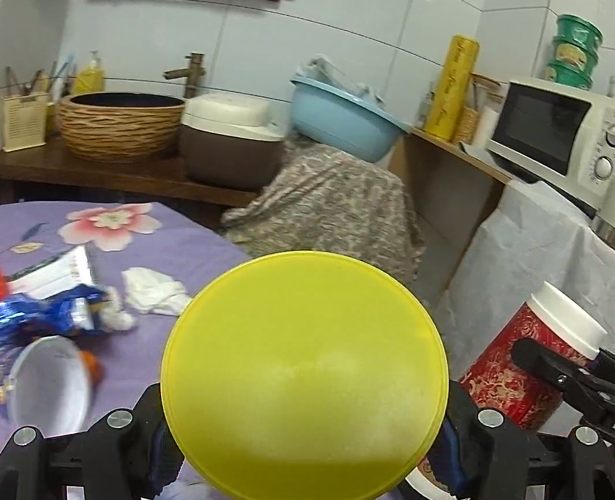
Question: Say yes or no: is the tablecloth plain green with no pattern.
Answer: No, it's purple with flowers

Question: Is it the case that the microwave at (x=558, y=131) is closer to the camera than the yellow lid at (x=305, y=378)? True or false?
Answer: False.

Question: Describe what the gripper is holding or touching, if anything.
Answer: A round, smooth yellow object

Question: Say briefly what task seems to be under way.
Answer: Handling a round yellow object

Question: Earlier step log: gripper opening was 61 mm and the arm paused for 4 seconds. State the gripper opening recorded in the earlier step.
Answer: The recorded gripper opening was 61 mm.

